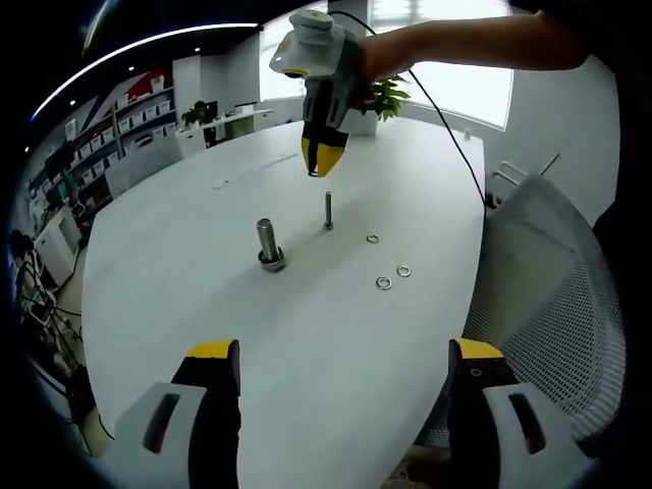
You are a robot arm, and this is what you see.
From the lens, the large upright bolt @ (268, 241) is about 24.6 cm away.
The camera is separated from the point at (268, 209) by 38.5 cm.
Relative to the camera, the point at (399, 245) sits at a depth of 31.2 cm.
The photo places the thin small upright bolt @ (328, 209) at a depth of 31.8 cm.
